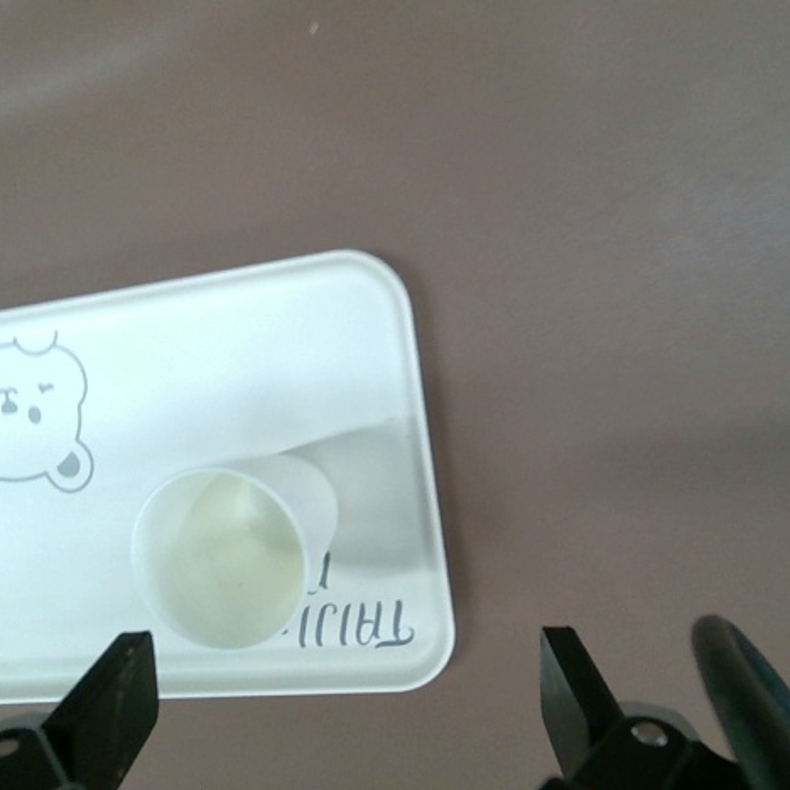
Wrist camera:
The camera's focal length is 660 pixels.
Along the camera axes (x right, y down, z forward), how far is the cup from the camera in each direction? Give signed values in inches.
(-3.2, 2.7, 13.0)
